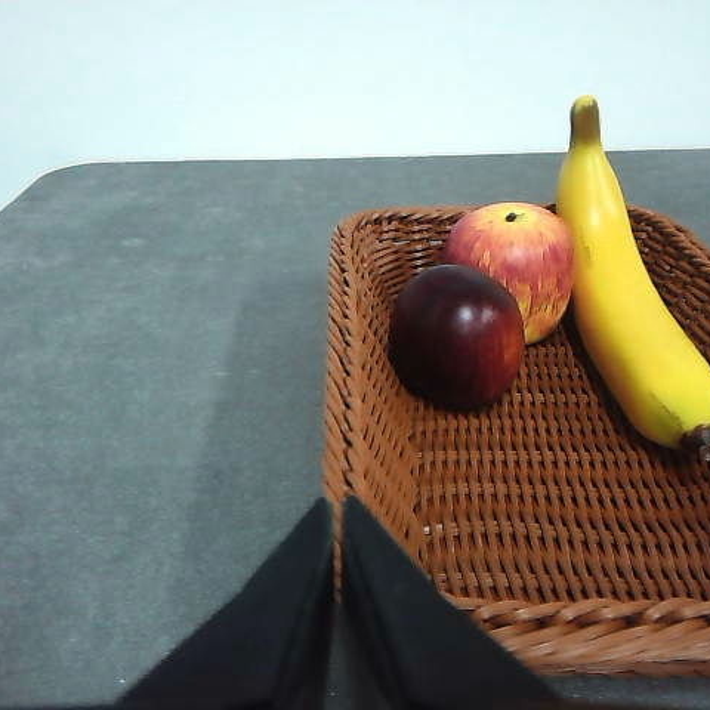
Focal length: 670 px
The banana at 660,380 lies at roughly 11.2 in from the camera.
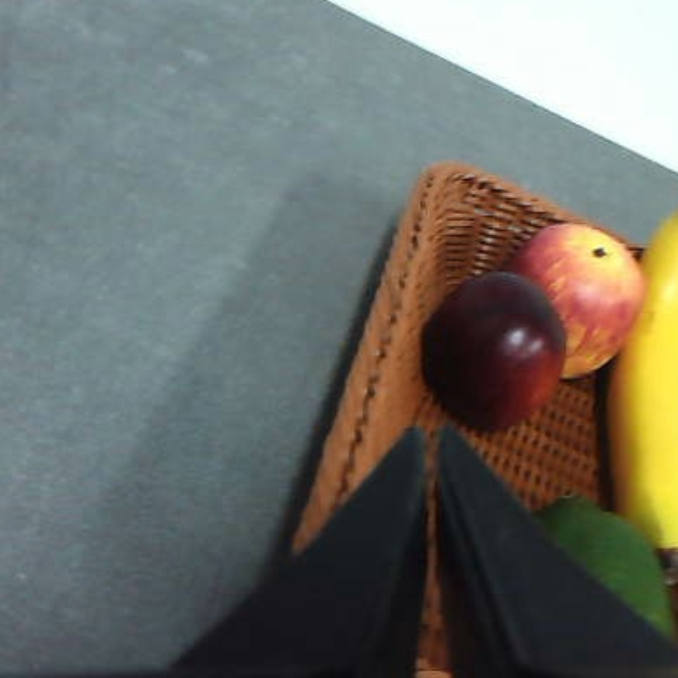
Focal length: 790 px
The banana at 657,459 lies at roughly 13.4 in from the camera.
